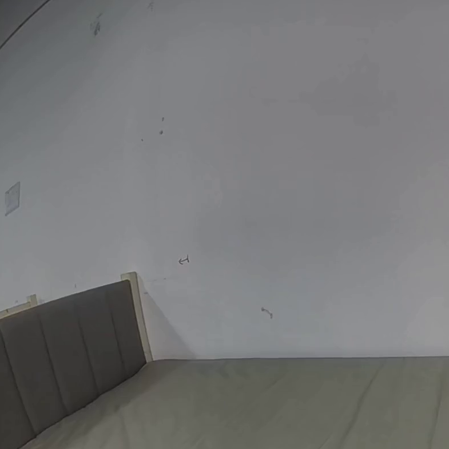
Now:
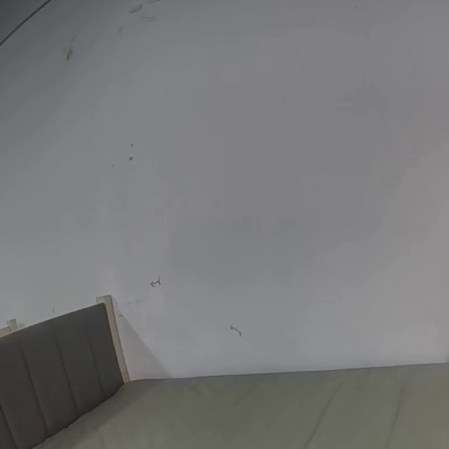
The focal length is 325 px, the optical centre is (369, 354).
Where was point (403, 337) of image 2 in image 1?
[441, 327]
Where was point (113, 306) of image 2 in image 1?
[138, 283]
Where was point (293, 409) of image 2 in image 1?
[327, 397]
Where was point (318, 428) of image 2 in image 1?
[355, 418]
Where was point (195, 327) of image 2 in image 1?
[224, 307]
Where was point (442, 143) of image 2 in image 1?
out of view
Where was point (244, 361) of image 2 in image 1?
[274, 344]
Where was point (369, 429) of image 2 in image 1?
[409, 422]
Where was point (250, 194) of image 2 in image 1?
[287, 172]
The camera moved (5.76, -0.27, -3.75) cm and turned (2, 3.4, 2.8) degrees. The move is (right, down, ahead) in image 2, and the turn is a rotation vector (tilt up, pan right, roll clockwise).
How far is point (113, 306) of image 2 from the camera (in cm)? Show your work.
Match in image 1: (138, 283)
Lens distortion: too large to triangulate
Estimated depth ≈ 111.5 cm
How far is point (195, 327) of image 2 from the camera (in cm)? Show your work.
Match in image 1: (224, 307)
Lens distortion: too large to triangulate
Estimated depth ≈ 115.2 cm
